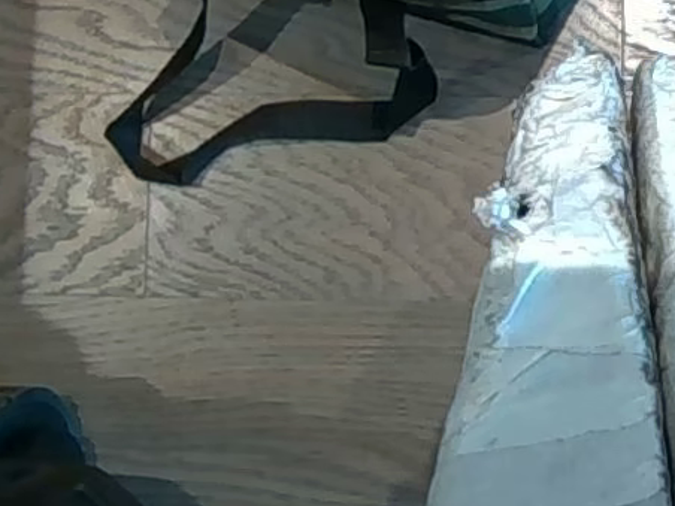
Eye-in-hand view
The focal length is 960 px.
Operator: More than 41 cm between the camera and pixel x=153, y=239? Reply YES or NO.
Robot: YES.
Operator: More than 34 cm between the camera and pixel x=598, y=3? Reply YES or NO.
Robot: YES.
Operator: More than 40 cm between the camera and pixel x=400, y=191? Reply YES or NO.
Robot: YES.
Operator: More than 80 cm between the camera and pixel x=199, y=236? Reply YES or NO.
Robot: NO.
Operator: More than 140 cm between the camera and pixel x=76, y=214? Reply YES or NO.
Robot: NO.
